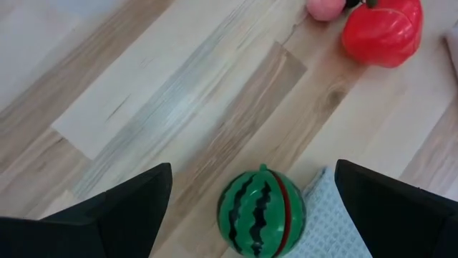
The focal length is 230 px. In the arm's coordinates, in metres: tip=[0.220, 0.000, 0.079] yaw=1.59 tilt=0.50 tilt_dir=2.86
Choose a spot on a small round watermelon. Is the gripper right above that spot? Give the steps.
Small round watermelon: pixel (261, 213)
Spot straight below the gripper: (225, 167)
Offset right in the picture ≈ 0.017 m
Offset up in the picture ≈ -0.029 m
Picture right, in the arm's axes = (cos(yaw), sin(yaw)) = (cos(1.59), sin(1.59)) = (-0.019, 1.000)
Picture up, in the arm's axes = (-sin(yaw), cos(yaw)) = (-1.000, -0.019)
Move = offset right * picture right + offset up * picture up = 0.017 * (-0.019, 1.000) + (-0.029) * (-1.000, -0.019) = (0.029, 0.018) m
Target = tip + move = (0.220, 0.000) + (0.029, 0.018) = (0.249, 0.018) m
Distance to move = sqrt(0.029^2 + 0.018^2) = 0.034 m
Lined up (within 0.02 m)? 0.034 >= 0.02, so no
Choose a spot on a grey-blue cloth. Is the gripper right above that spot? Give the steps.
Grey-blue cloth: pixel (325, 222)
Spot straight below the gripper: (225, 167)
Offset right in the picture ≈ 0.086 m
Offset up in the picture ≈ -0.049 m
Picture right, in the arm's axes = (cos(yaw), sin(yaw)) = (cos(1.59), sin(1.59)) = (-0.019, 1.000)
Picture up, in the arm's axes = (-sin(yaw), cos(yaw)) = (-1.000, -0.019)
Move = offset right * picture right + offset up * picture up = 0.086 * (-0.019, 1.000) + (-0.049) * (-1.000, -0.019) = (0.047, 0.087) m
Target = tip + move = (0.220, 0.000) + (0.047, 0.087) = (0.267, 0.087) m
Distance to move = sqrt(0.047^2 + 0.087^2) = 0.099 m
Lined up (within 0.02 m)? 0.099 >= 0.02, so no
